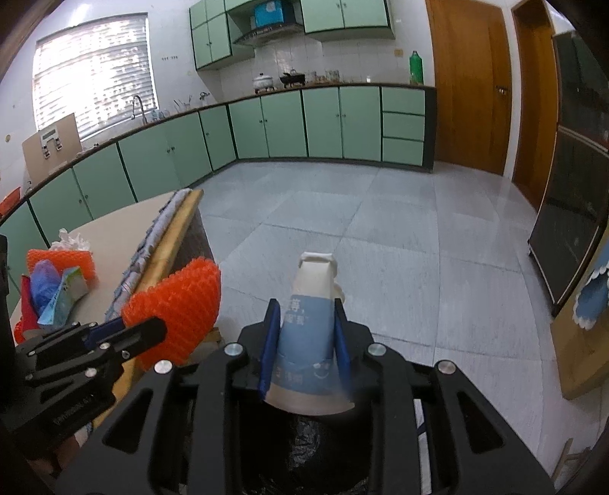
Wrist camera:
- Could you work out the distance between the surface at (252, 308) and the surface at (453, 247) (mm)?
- That's roughly 947mm.
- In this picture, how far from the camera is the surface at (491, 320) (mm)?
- Its depth is about 625mm.
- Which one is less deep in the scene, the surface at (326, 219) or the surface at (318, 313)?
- The surface at (318, 313) is the nearer one.
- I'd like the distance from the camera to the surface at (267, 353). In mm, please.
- I'd estimate 75mm.
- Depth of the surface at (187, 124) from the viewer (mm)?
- Close to 1769mm.
